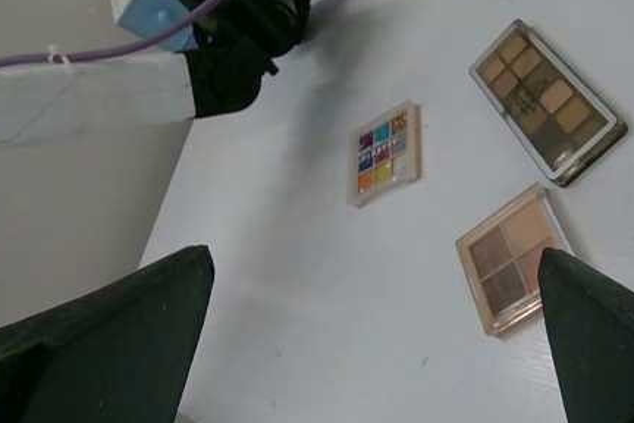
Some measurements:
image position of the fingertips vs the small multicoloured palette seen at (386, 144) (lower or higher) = lower
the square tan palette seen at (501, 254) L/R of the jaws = right
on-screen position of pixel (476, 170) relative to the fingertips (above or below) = above
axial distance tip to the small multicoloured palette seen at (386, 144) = 25 cm
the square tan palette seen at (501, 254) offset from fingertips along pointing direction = 11 cm
